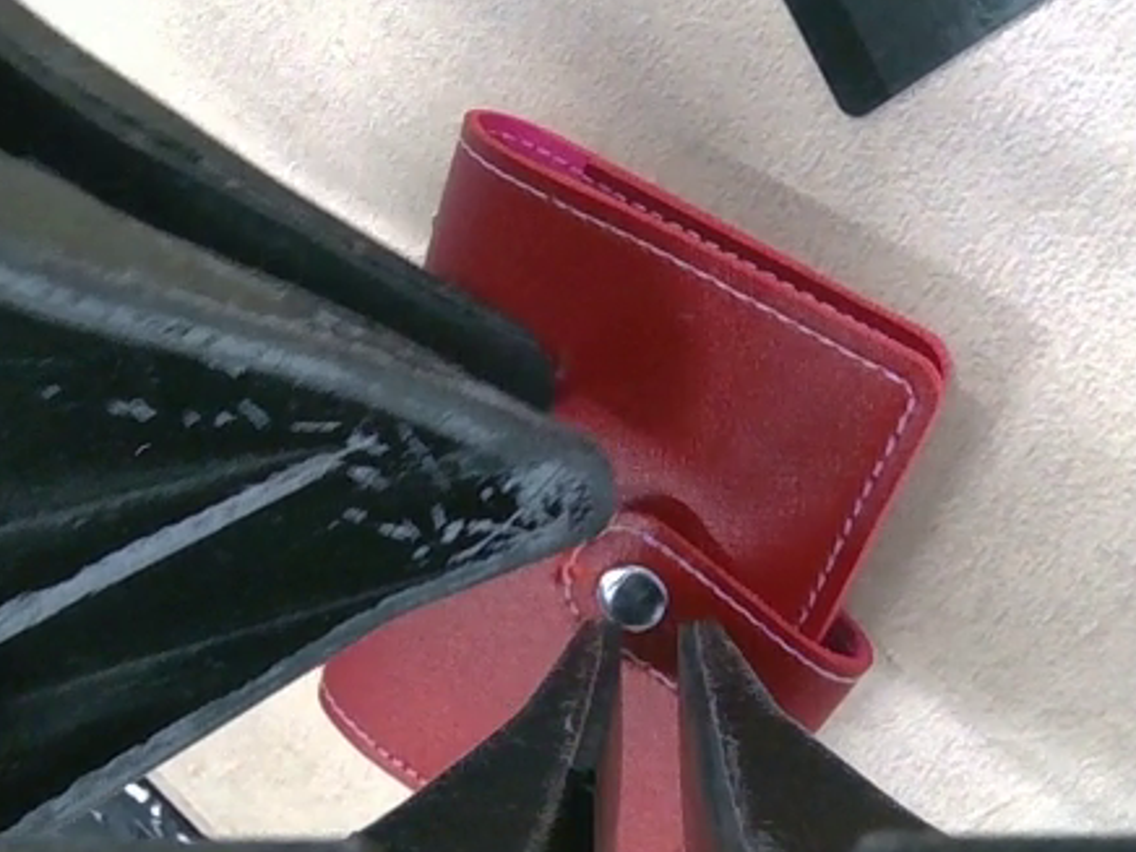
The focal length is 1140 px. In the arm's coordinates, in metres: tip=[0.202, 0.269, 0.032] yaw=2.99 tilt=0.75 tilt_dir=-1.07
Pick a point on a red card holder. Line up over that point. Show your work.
Red card holder: pixel (749, 386)
Going straight down, the gripper lands at: (664, 627)
Error right in the picture ≈ 0.010 m
Error up in the picture ≈ 0.034 m
Picture right, in the arm's axes = (cos(yaw), sin(yaw)) = (cos(2.99), sin(2.99)) = (-0.989, 0.151)
Picture up, in the arm's axes = (-sin(yaw), cos(yaw)) = (-0.151, -0.989)
Move = error right × picture right + error up × picture up = 0.010 × (-0.989, 0.151) + 0.034 × (-0.151, -0.989) = (-0.015, -0.032) m
New position = tip + move = (0.202, 0.269) + (-0.015, -0.032) = (0.187, 0.237) m
Distance to move = √((-0.015)² + (-0.032)²) = 0.035 m
Lined up to begin with (within 0.02 m)? 0.035 ≥ 0.02, so no
